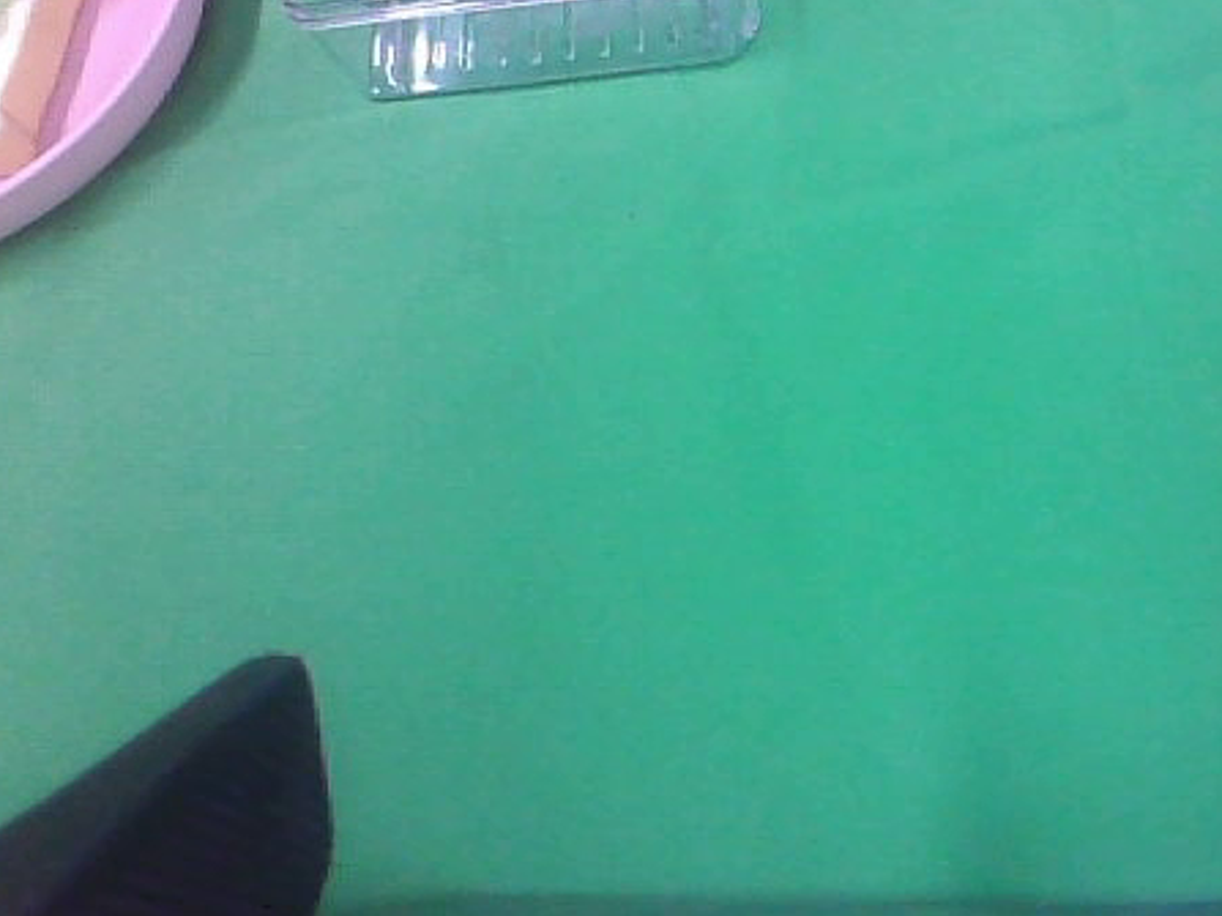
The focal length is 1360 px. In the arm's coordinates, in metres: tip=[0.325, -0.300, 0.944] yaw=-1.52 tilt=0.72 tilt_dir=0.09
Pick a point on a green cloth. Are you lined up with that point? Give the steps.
Green cloth: at (810, 490)
Where the gripper would land if lowered straight down: (803, 827)
Offset right in the image ≈ 0.002 m
Offset up in the image ≈ 0.083 m
Image right, in the arm's axes = (cos(yaw), sin(yaw)) = (cos(-1.52), sin(-1.52)) = (0.051, -0.999)
Image up, in the arm's axes = (-sin(yaw), cos(yaw)) = (0.999, 0.051)
Move = offset right × image right + offset up × image up = 0.002 × (0.051, -0.999) + 0.083 × (0.999, 0.051) = (0.083, 0.002) m
Target = tip + move = (0.325, -0.300) + (0.083, 0.002) = (0.408, -0.298) m
Distance to move = √(0.083² + 0.002²) = 0.083 m
Lined up (within 0.02 m)? 0.083 ≥ 0.02, so no
